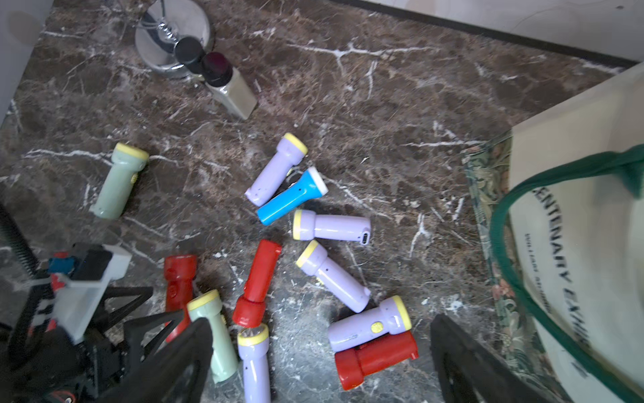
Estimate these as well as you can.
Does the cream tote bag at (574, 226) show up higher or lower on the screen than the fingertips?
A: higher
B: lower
A
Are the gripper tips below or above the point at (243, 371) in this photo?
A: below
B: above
B
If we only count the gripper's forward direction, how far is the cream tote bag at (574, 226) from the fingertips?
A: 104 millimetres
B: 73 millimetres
A
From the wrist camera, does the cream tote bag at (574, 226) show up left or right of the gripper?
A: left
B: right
B
